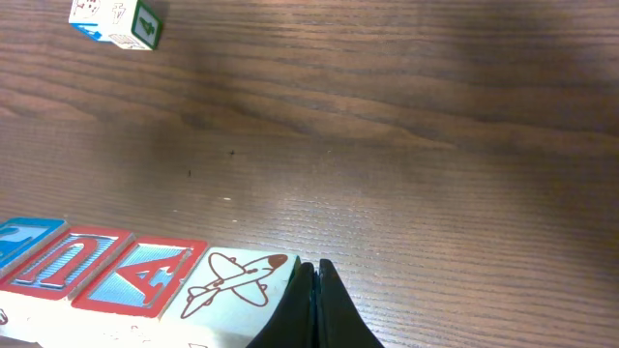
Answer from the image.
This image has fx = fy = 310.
[request] quick q: the spot at column 39, row 245 farther from cam than the spot at column 560, row 261? (yes/no)
[reply] No.
[request] What's the depth to the spot at column 376, row 177, in inches? Roughly is fine. Leave out the unit.
[reply] 9
[request] what is distance of the spot at column 323, row 125 to the camera
In inches, please. Roughly is fine. Leave out the unit.
[reply] 9
[request] What is the distance between the camera and the spot at column 589, row 29, in inches? Roughly is fine. Leave out the unit.
[reply] 8
[request] Report the depth value at the spot at column 299, row 78. In inches, please. Roughly is fine. Leave out the unit.
[reply] 10
[request] the spot at column 453, row 100 further than 6in from cam
(yes/no)
[reply] Yes.
